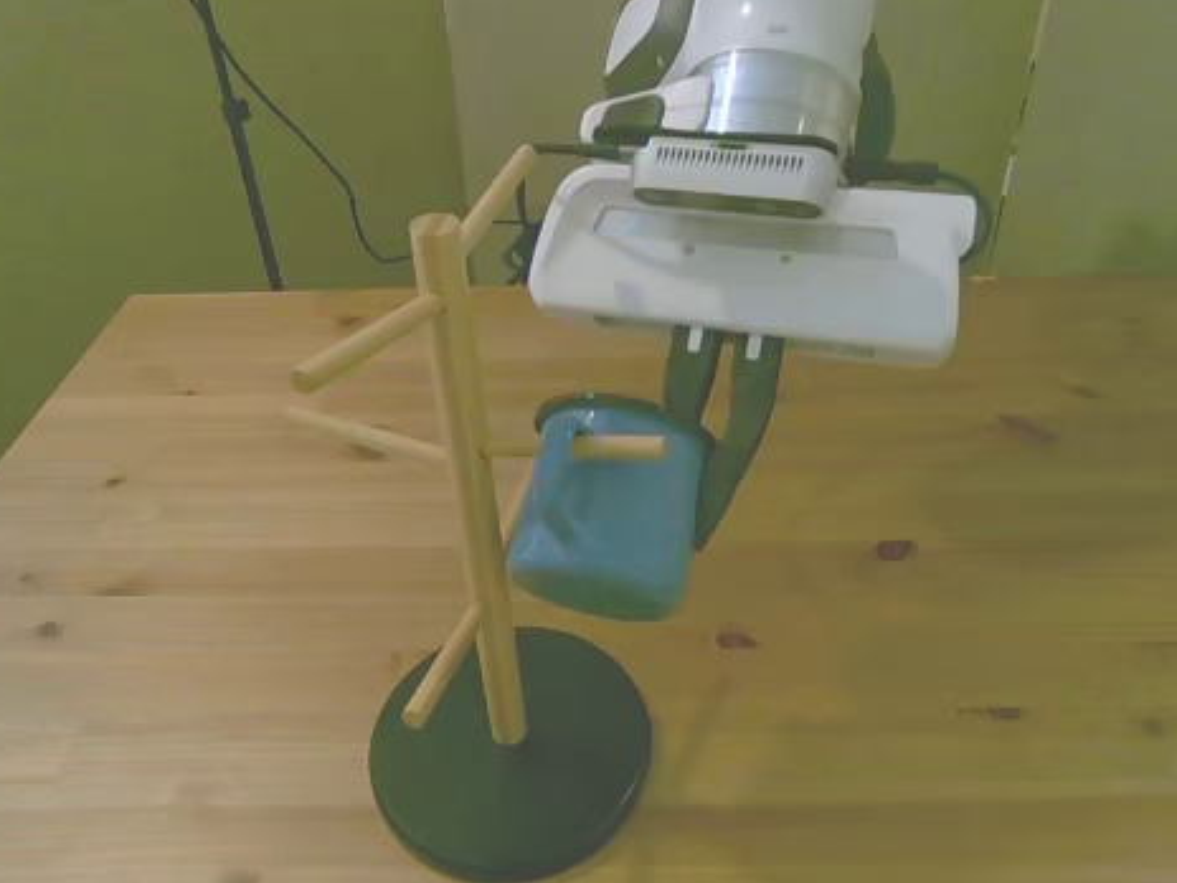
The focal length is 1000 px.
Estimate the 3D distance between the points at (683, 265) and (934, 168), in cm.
12.4
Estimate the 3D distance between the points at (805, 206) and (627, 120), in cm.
9.4
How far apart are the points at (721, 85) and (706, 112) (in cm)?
1.5
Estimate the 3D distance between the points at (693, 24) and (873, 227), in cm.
14.8
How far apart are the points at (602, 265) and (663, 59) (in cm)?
12.8
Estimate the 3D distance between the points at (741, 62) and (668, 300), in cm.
11.5
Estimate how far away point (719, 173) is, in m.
0.46
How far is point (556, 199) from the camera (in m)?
0.49
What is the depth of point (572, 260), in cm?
48.0
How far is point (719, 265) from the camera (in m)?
0.46
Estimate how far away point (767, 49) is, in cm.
45.7
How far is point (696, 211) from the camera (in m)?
0.47
